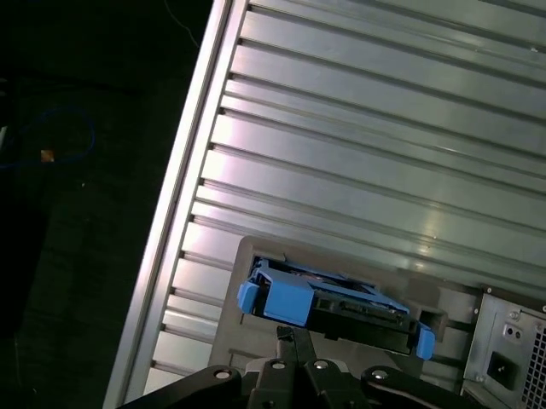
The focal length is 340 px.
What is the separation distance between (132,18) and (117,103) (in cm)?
31.3

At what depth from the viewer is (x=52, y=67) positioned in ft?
3.835

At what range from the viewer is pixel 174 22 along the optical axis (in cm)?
118.6

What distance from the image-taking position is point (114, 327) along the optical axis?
114.8 centimetres

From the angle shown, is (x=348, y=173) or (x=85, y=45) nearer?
(x=348, y=173)

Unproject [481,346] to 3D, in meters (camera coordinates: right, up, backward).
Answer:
(0.214, -0.142, -0.343)

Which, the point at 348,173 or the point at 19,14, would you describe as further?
the point at 19,14

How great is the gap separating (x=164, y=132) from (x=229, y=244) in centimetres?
92.5

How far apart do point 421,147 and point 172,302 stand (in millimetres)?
314

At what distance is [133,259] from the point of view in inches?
45.41

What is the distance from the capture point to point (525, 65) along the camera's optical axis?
36.7 cm

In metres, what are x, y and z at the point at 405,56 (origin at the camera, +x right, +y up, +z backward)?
(0.145, 0.167, -0.366)

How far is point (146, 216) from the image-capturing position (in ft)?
3.796

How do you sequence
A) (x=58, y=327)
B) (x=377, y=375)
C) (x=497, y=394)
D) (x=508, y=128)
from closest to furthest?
(x=377, y=375) < (x=497, y=394) < (x=508, y=128) < (x=58, y=327)

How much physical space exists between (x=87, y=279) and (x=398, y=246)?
1124 millimetres

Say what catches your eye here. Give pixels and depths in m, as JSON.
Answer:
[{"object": "disk", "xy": [341, 302], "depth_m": 0.205}]

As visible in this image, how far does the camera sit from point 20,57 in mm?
1163

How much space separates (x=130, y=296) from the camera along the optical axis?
1.150 metres
